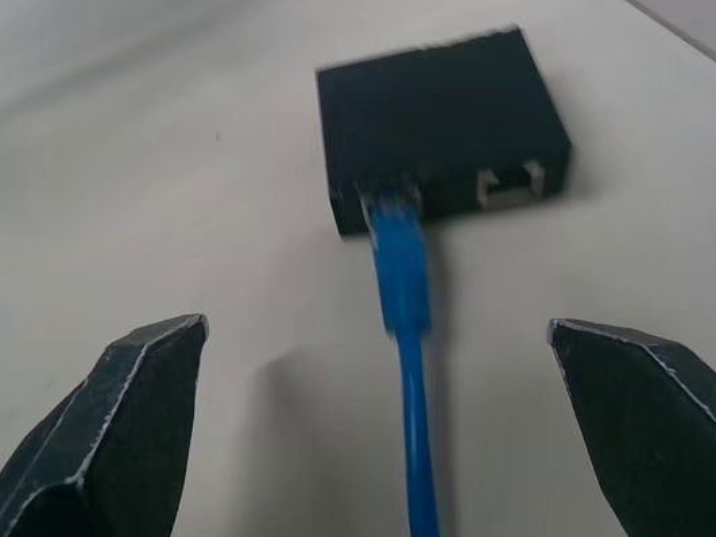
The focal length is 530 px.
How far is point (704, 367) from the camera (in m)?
0.070
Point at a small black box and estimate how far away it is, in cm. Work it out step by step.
Location: (463, 154)
Edges: (326, 156), (553, 108)
Span in the image = sqrt((553 - 326)^2 + (156 - 108)^2) = 232 px
True span ≈ 5.4 cm
Distance = focal length * true span / span in the image = 530 * 5.4 / 232 = 12.3 cm
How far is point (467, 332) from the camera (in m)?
0.112
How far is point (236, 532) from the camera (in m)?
0.098
